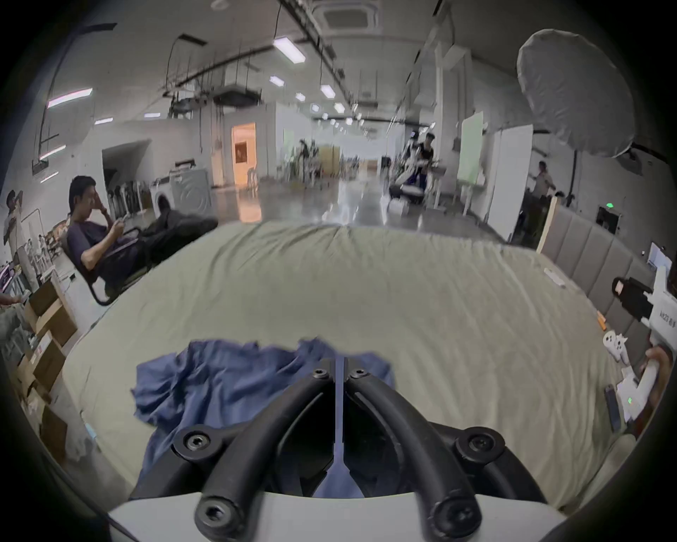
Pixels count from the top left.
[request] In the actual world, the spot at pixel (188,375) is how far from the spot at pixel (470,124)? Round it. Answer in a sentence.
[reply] Taking depth into account, the spot at pixel (188,375) and the spot at pixel (470,124) are 503 centimetres apart.
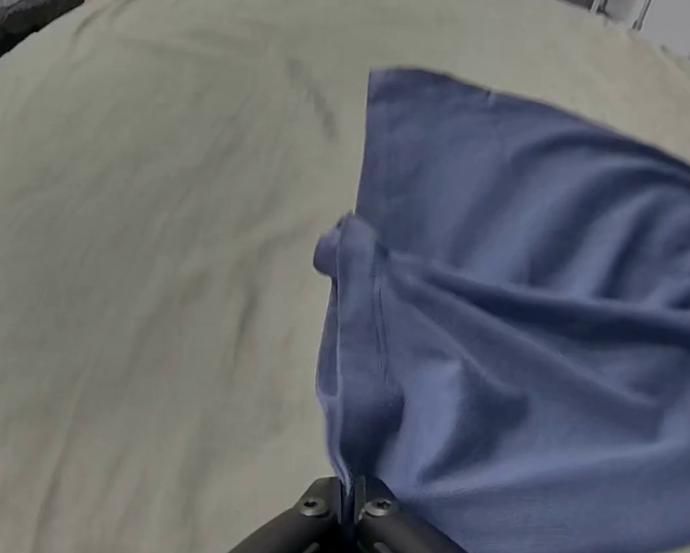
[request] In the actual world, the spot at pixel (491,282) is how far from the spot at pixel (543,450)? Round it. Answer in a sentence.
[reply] Taking depth into account, the spot at pixel (491,282) and the spot at pixel (543,450) are 9 centimetres apart.
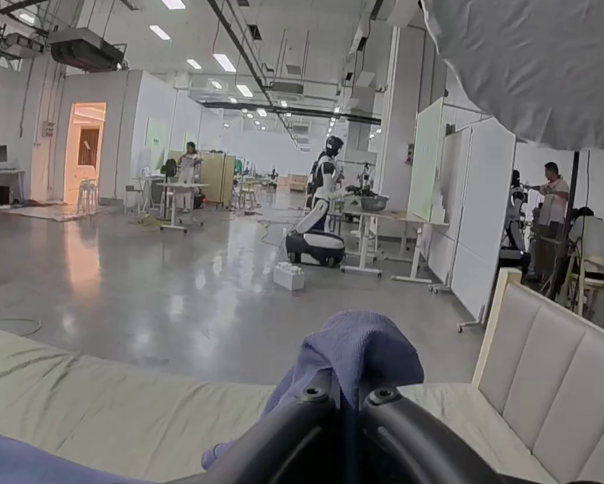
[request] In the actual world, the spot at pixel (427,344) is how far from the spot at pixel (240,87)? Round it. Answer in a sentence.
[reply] Taking depth into account, the spot at pixel (427,344) and the spot at pixel (240,87) are 709 centimetres apart.
